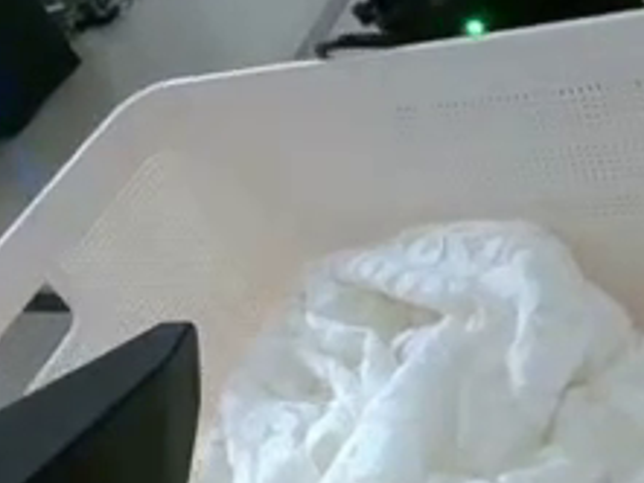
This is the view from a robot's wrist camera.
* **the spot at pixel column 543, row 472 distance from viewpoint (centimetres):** 30
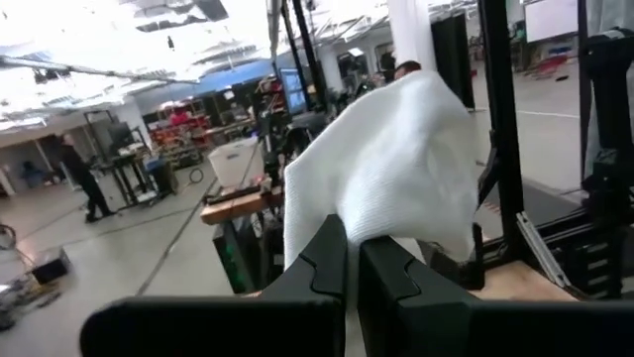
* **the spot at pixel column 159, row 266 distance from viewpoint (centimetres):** 312
